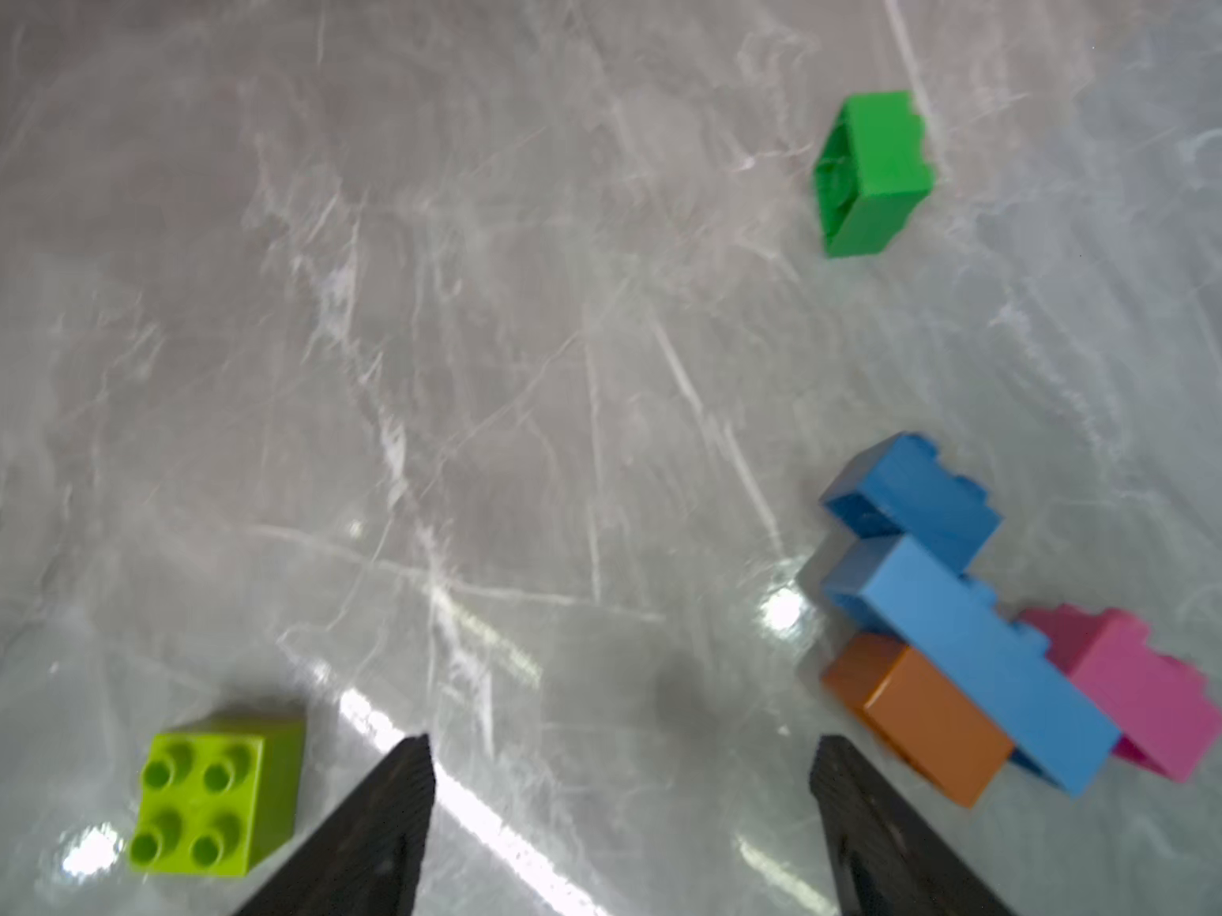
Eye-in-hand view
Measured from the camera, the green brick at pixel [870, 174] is 0.15 metres away.
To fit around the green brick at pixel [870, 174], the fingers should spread 0.04 metres.
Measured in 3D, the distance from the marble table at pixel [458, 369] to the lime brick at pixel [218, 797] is 0.13 metres.
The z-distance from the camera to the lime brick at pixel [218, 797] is 0.14 metres.
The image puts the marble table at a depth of 0.18 metres.
